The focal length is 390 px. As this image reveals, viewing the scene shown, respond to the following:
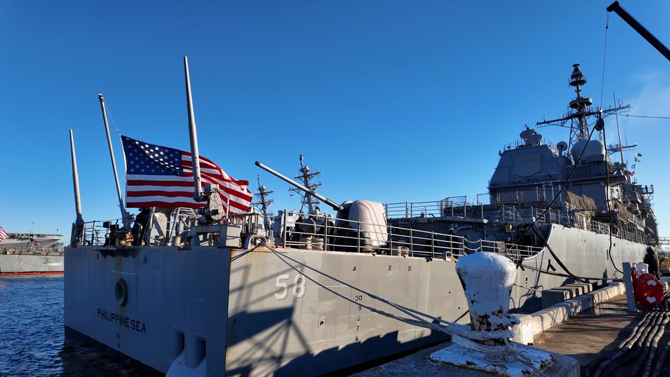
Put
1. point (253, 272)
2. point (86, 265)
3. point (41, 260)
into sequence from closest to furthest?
point (253, 272) < point (86, 265) < point (41, 260)

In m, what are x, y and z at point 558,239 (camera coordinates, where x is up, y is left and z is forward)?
(-2.18, -9.50, 16.64)

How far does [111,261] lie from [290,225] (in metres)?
4.97

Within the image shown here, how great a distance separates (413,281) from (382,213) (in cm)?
222

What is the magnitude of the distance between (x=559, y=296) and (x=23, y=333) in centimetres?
1815

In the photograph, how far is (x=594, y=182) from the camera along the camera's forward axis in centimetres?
2311

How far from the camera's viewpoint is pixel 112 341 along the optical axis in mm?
9891

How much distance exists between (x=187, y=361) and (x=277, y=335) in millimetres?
1731

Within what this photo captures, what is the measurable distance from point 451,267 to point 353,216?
3.34 metres

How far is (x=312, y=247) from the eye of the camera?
818cm

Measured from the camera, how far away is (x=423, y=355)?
4.38 meters

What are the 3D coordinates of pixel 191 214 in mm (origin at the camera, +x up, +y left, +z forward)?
(-774, 4192, 11422)

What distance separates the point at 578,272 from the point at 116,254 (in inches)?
765

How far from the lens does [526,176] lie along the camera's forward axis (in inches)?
961

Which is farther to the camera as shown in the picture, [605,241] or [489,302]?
[605,241]

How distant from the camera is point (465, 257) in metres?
4.09

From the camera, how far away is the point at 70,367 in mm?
10297

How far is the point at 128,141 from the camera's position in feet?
32.4

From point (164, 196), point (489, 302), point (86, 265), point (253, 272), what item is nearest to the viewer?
point (489, 302)

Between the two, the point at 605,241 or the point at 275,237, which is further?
the point at 605,241

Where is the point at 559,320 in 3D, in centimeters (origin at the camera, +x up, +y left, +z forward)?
(-261, -444, 775)

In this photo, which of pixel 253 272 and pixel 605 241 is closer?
pixel 253 272

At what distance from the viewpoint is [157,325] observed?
813 cm
